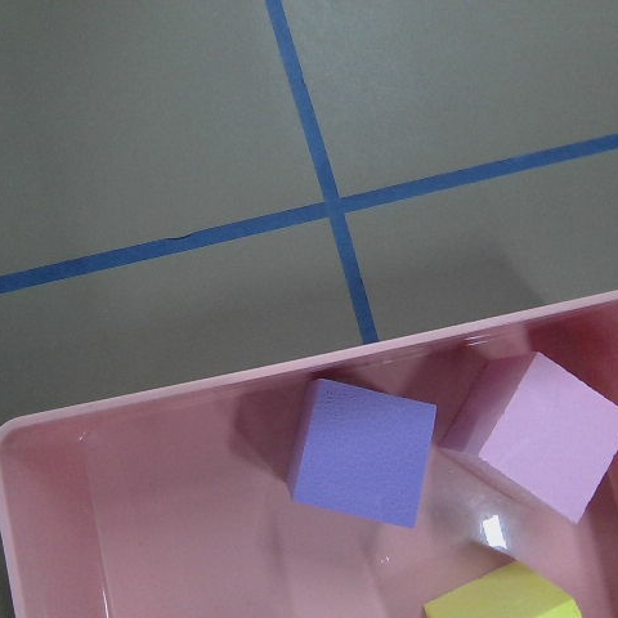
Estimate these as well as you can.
Prompt: Before the grasp: does the lilac block @ (363, 444) fit within a 4 centimeters grip aperture? Write 1 for yes and 0 for no.
Response: 0

